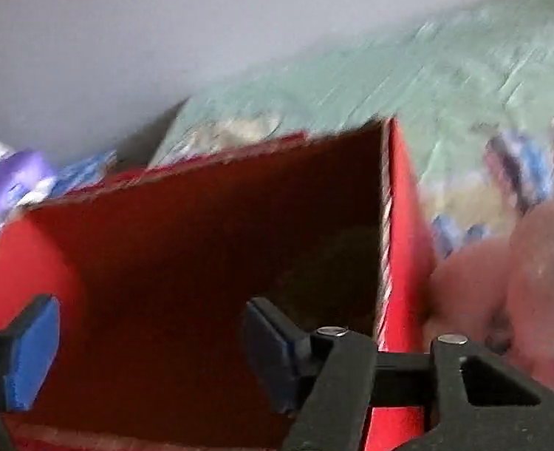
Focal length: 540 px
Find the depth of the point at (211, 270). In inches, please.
15.8 inches
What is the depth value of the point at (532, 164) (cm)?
24.2 centimeters
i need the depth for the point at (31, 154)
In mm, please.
723 millimeters
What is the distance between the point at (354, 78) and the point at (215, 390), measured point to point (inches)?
15.4 inches
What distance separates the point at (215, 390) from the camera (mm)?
373 millimeters
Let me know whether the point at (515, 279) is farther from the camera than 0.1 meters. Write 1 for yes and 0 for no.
1
